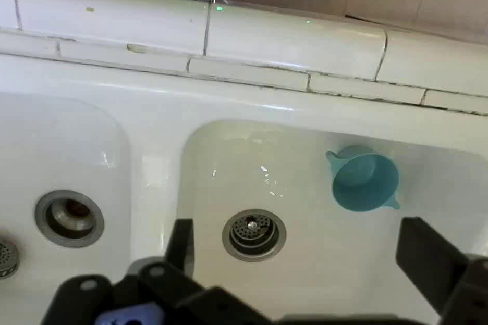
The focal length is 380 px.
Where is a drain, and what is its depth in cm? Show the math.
Pixel: (255, 231)
Edge pixels: (222, 235), (285, 235)
Size in the image = 285 − 222 = 63 px
Physical size ≈ 11.1 cm
Depth = focal length × physical size ÷ size in the image = 380 × 11.1 ÷ 63 = 67.0 cm
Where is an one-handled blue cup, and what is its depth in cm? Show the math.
Pixel: (364, 171)
Edge pixels: (361, 146), (366, 211)
Size in the image = √((366 − 361)² + (211 − 146)²) = 65 px
Physical size ≈ 10.0 cm
Depth = focal length × physical size ÷ size in the image = 380 × 10.0 ÷ 65 = 58.5 cm
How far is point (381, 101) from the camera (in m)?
0.37
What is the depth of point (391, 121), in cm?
37.4
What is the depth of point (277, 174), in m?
0.61
